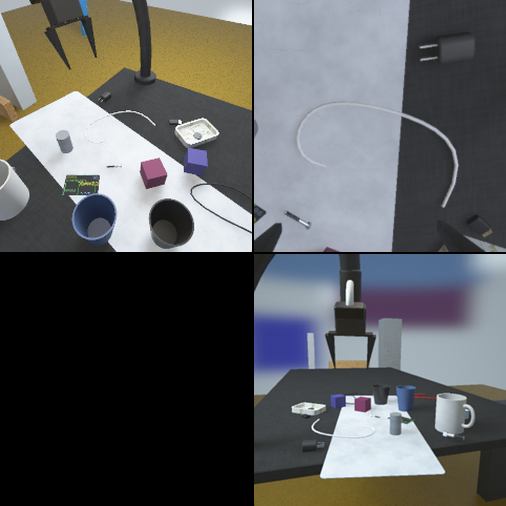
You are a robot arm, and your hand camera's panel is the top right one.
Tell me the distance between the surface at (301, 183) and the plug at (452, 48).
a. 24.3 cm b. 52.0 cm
a
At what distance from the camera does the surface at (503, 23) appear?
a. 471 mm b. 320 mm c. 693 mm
b
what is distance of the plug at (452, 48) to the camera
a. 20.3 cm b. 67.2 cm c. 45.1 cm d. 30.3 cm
d
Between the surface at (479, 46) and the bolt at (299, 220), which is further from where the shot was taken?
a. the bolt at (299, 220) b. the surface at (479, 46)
a
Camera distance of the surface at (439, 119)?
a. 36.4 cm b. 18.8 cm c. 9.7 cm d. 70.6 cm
a
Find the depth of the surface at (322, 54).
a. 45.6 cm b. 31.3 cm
b
